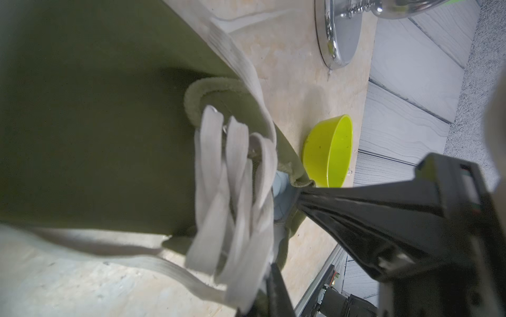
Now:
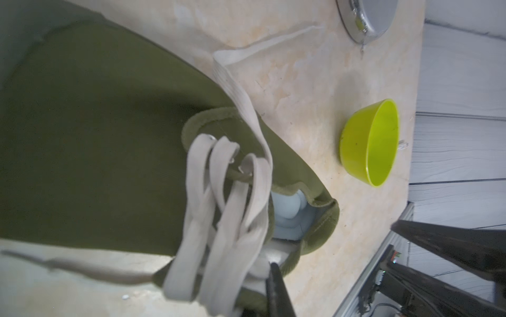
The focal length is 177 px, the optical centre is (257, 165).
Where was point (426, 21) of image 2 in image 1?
[369, 79]
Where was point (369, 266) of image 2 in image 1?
[313, 283]
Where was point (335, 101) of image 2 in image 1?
[303, 107]
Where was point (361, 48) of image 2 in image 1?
[328, 71]
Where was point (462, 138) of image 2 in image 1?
[389, 176]
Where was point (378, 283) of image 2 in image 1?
[319, 302]
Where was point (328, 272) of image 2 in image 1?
hidden
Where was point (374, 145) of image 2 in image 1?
[331, 158]
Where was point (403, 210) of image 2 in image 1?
hidden
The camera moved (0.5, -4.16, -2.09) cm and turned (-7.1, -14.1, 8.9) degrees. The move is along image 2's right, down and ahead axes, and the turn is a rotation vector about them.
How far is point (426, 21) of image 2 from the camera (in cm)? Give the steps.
In image 1: (369, 79)
Lens distortion: small, but non-square pixels can throw off triangulation
Depth by eye ~ 43.8 cm
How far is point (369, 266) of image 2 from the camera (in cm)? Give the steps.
In image 1: (313, 283)
Lens distortion: small, but non-square pixels can throw off triangulation
Depth by eye ~ 43.8 cm
